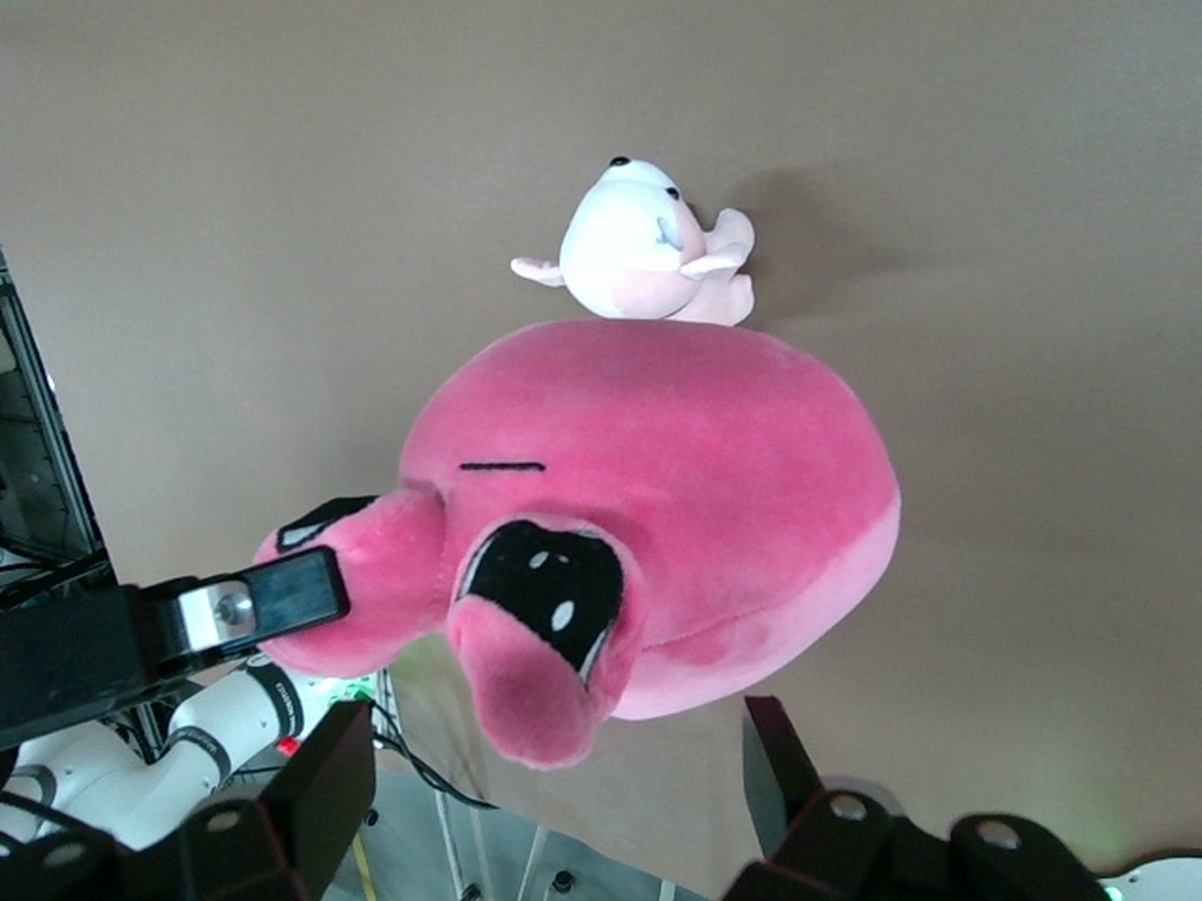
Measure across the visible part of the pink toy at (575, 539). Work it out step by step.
Physical size ≈ 14.6 cm
Edges: (441, 388), (716, 697)
Apparent size = √((716 − 441)² + (697 − 388)²) = 414 px
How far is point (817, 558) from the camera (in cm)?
22.9
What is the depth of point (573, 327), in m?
0.276
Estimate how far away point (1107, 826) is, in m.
0.614
